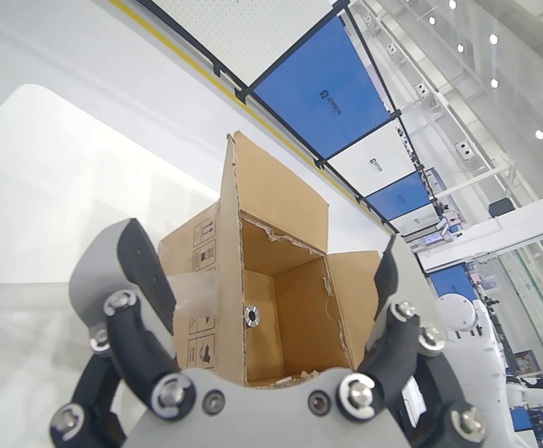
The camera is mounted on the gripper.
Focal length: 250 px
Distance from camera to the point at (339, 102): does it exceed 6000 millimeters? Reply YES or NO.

NO

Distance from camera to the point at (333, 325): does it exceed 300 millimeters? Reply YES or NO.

YES

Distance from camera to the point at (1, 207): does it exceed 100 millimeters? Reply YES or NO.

YES

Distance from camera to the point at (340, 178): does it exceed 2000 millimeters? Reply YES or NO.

YES

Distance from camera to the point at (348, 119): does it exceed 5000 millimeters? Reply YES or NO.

NO

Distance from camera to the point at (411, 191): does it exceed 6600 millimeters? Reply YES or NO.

NO

